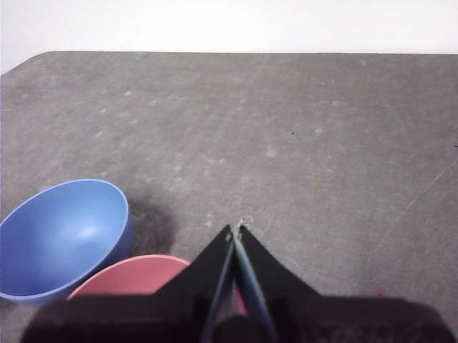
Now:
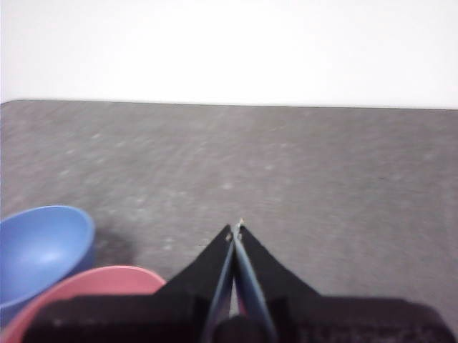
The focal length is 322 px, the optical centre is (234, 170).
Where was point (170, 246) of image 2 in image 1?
[211, 223]
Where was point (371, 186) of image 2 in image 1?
[442, 157]
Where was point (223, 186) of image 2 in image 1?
[266, 153]
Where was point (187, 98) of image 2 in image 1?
[224, 46]
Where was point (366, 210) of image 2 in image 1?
[436, 186]
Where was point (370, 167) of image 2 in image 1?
[441, 132]
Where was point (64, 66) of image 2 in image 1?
[91, 13]
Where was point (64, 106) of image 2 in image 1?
[95, 58]
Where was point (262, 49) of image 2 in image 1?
out of view
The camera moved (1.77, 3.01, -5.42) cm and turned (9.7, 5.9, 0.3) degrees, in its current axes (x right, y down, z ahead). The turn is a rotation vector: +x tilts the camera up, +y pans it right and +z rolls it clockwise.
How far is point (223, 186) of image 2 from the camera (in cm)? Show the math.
Same point in image 1: (266, 153)
Lens distortion: small
Corrected for the turn = (266, 153) rotated by (-9.7, -5.9, -0.3) degrees = (233, 208)
Parallax in y = 208 − 186 = 22 px
Pixels from centre = 208 − 170 = 38 px
Depth = (focal length × move down − pixels from centre × move ahead) ÷ parallax = (322 × 3.01 − 38 × (-5.42)) ÷ 22 = (969.22 − (-205.96)) ÷ 22 = 1175.18 ÷ 22 = 53.4 cm
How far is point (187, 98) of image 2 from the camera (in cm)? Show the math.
Same point in image 1: (224, 46)
Lens distortion: small
Corrected for the turn = (224, 46) rotated by (-9.7, -5.9, -0.3) degrees = (191, 105)
Parallax in y = 105 − 98 = 7 px, too small to triangulate
Depth ≈ 85.1 cm
